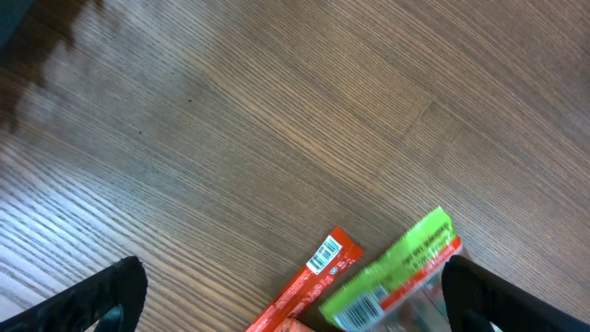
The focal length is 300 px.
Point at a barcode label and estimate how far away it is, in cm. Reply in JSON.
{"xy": [328, 250], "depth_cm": 25.8}
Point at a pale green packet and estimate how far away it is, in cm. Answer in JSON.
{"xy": [382, 286], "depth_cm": 27.4}
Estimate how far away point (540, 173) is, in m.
0.276
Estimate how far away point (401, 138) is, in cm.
25.7
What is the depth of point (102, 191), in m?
0.236
